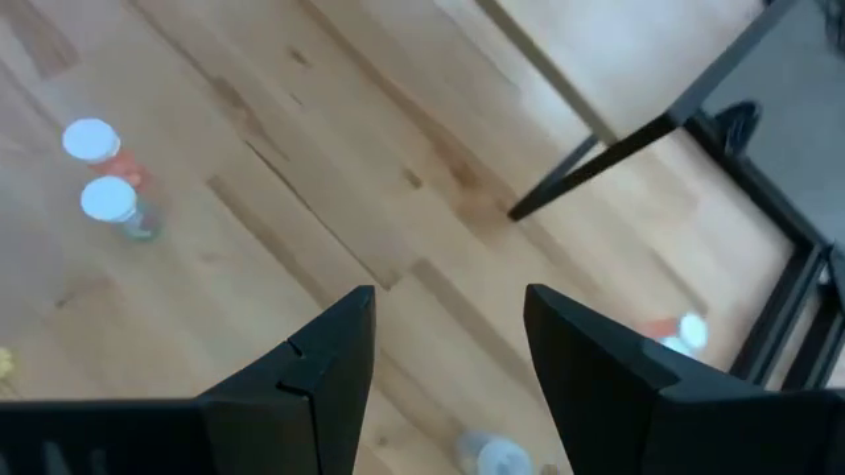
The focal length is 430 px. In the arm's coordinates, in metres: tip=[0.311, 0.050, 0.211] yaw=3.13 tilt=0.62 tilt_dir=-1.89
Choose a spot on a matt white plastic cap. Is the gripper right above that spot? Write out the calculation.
Matt white plastic cap: at (693, 325)
Going straight down, the gripper lands at: (370, 325)
Error right in the image ≈ 0.243 m
Error up in the image ≈ 0.001 m
Image right, in the arm's axes = (cos(yaw), sin(yaw)) = (cos(3.13), sin(3.13)) = (-1.000, 0.012)
Image up, in the arm's axes = (-sin(yaw), cos(yaw)) = (-0.012, -1.000)
Move = error right × image right + error up × image up = 0.243 × (-1.000, 0.012) + 0.001 × (-0.012, -1.000) = (-0.243, 0.002) m
Target = tip + move = (0.311, 0.050) + (-0.243, 0.002) = (0.068, 0.052) m
Length of the move = √((-0.243)² + 0.002²) = 0.243 m
Lined up (within 0.02 m)? 0.243 ≥ 0.02, so no
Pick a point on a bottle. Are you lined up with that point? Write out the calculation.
Bottle: at (110, 202)
Going straight down, the gripper lands at: (370, 325)
Error right in the image ≈ -0.158 m
Error up in the image ≈ 0.065 m
Image right, in the arm's axes = (cos(yaw), sin(yaw)) = (cos(3.13), sin(3.13)) = (-1.000, 0.012)
Image up, in the arm's axes = (-sin(yaw), cos(yaw)) = (-0.012, -1.000)
Move = error right × image right + error up × image up = -0.158 × (-1.000, 0.012) + 0.065 × (-0.012, -1.000) = (0.157, -0.067) m
Target = tip + move = (0.311, 0.050) + (0.157, -0.067) = (0.468, -0.017) m
Length of the move = √(0.157² + (-0.067)²) = 0.171 m
Lined up (within 0.02 m)? 0.171 ≥ 0.02, so no
